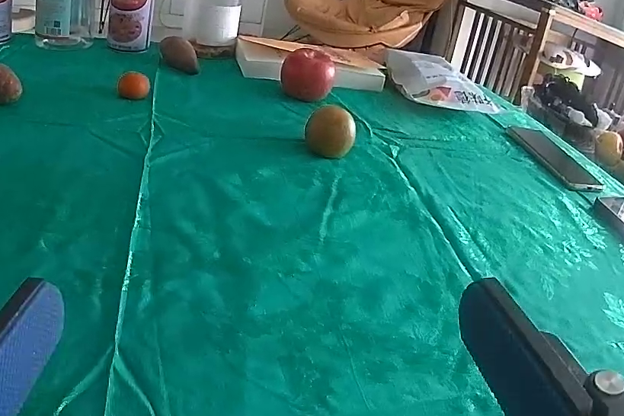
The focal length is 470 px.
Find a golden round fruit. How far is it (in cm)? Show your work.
Position in the image: (329, 129)
Edges: (330, 105), (330, 158)
Size in the image = 158 - 105 = 53 px
Actual size ≈ 4.8 cm
Depth = focal length × actual size / size in the image = 470 × 4.8 / 53 = 42.6 cm
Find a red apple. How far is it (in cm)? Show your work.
Position in the image: (308, 71)
Edges: (280, 74), (335, 74)
Size in the image = 335 - 280 = 55 px
Actual size ≈ 6.5 cm
Depth = focal length × actual size / size in the image = 470 × 6.5 / 55 = 55.5 cm
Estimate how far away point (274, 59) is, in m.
0.613
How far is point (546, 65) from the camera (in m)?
1.719
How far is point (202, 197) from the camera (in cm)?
33.7
